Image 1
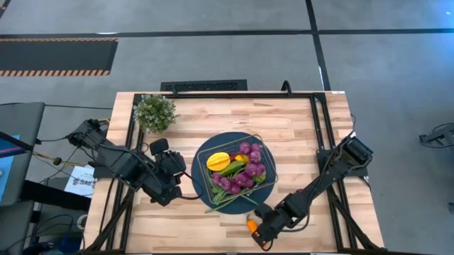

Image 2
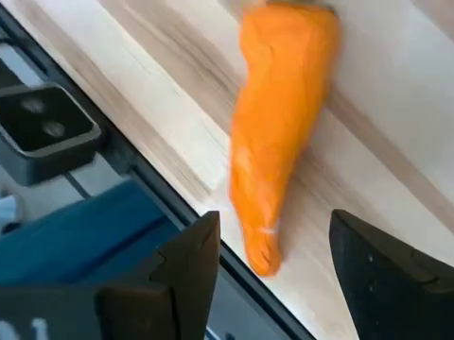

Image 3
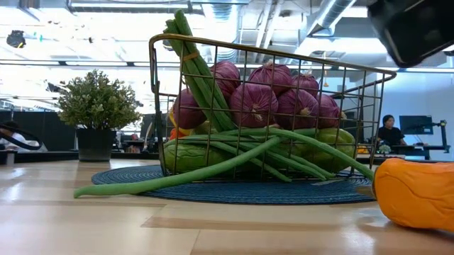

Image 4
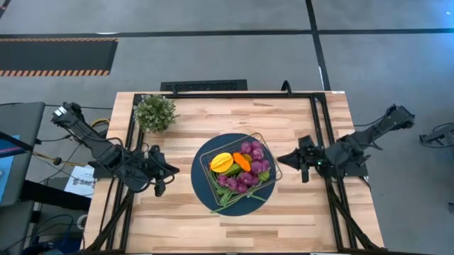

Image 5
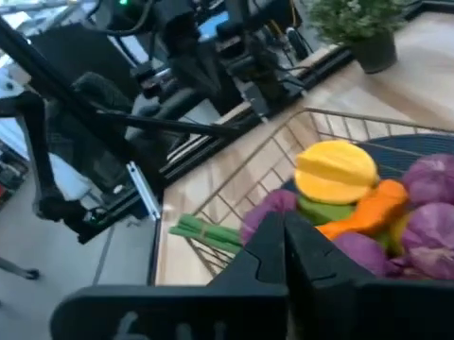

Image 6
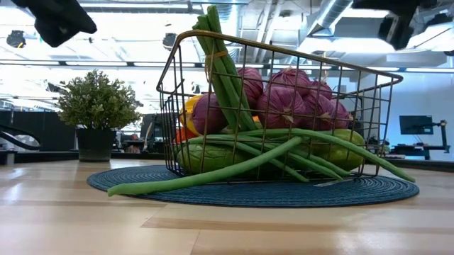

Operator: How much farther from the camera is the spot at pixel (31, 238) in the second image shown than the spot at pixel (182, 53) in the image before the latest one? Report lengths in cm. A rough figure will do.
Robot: 21 cm
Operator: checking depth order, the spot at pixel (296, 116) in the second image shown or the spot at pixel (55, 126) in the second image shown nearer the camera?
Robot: The spot at pixel (296, 116) in the second image shown
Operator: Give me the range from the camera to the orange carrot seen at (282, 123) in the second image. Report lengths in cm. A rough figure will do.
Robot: About 10 cm
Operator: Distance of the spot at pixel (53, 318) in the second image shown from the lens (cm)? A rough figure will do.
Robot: About 4 cm
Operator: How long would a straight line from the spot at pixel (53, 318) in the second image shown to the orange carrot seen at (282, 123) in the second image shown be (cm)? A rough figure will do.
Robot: About 8 cm
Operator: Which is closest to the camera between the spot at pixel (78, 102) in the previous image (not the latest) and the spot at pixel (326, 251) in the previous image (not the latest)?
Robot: The spot at pixel (326, 251) in the previous image (not the latest)
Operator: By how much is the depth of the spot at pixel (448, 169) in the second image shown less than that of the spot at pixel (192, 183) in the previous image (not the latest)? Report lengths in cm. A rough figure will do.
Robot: 62 cm
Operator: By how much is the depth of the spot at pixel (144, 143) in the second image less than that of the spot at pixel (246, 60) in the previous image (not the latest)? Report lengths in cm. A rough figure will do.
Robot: 46 cm
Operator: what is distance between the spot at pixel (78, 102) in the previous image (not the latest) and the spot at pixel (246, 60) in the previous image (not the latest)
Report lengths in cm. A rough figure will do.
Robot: About 40 cm
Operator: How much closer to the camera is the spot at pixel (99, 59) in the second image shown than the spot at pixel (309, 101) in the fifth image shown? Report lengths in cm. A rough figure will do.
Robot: 49 cm
